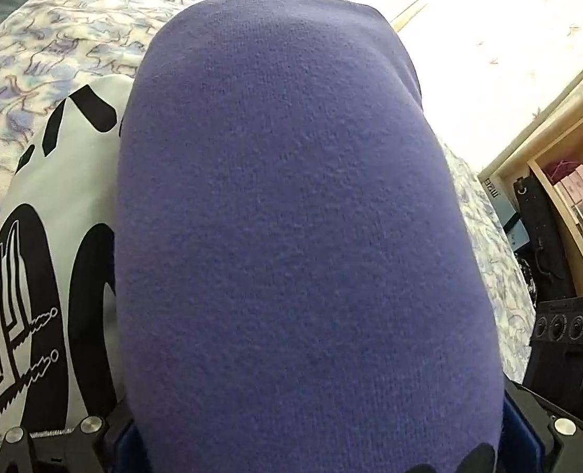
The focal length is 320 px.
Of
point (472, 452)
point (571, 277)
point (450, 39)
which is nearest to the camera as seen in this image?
point (472, 452)

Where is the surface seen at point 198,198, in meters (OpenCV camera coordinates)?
(-0.020, -0.008, 0.066)

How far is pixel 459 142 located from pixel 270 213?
138.6 centimetres

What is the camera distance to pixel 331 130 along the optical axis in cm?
6.7

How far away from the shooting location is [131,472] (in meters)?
0.062

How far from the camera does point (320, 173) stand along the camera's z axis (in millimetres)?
65

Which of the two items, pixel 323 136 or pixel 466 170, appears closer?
pixel 323 136

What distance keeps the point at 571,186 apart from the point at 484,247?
79.5cm

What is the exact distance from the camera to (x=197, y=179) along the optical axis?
0.067m

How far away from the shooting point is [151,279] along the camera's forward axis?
6.5 cm

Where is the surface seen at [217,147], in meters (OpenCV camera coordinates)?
(-0.017, -0.020, 0.068)

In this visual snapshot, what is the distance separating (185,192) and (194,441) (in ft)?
0.173

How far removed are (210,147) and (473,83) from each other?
4.321ft

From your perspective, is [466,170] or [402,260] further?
[466,170]

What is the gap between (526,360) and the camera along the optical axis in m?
0.622

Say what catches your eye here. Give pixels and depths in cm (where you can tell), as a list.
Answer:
- white garment (59,204)
- purple sweatshirt (295,246): 6.2 cm

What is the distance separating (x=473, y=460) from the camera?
0.178 feet

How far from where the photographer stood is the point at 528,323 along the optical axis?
2.300 feet
